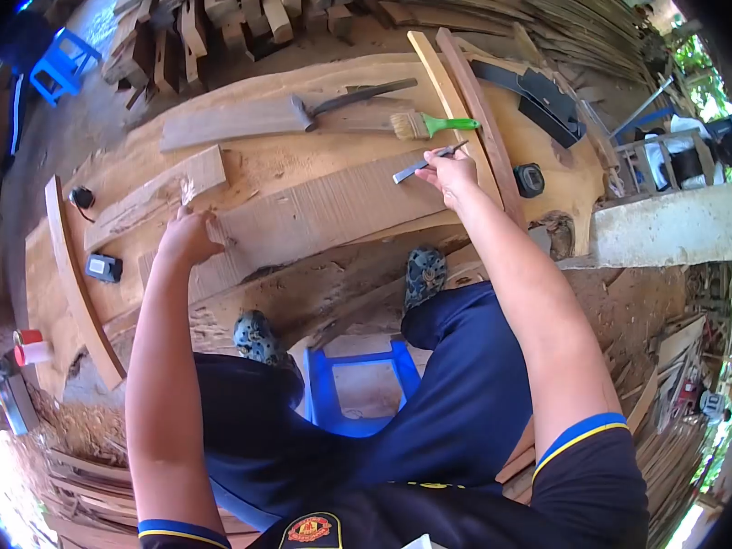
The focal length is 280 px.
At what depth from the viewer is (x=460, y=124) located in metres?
0.504

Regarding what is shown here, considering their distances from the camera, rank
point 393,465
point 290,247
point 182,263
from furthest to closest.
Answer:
point 290,247 > point 393,465 > point 182,263

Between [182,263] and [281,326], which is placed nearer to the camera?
[182,263]

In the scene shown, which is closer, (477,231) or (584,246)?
(477,231)

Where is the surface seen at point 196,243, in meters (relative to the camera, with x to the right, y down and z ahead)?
(-0.229, -0.044, 0.330)

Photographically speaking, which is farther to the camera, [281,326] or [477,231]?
[281,326]

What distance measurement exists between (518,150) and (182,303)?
2.457 feet

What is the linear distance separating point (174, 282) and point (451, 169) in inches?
16.34

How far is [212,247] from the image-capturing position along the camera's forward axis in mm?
373

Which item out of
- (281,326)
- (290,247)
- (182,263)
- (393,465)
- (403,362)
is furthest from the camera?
(403,362)

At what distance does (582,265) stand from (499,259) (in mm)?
616

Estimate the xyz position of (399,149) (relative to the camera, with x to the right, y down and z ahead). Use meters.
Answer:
(0.065, -0.238, 0.497)

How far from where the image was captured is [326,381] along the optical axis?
2.371 feet

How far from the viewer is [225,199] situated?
1.497 feet

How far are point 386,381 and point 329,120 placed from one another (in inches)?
33.62

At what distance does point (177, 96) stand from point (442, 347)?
1268mm

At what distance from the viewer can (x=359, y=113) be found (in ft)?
1.618

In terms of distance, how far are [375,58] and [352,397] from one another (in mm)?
1063

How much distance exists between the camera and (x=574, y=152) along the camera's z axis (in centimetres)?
59.9

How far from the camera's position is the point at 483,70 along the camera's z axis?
559 mm

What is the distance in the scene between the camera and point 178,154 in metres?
0.440

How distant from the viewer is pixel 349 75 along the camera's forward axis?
50.4 centimetres

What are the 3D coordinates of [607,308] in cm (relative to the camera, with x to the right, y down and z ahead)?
(157.6, 20.0, 130.8)
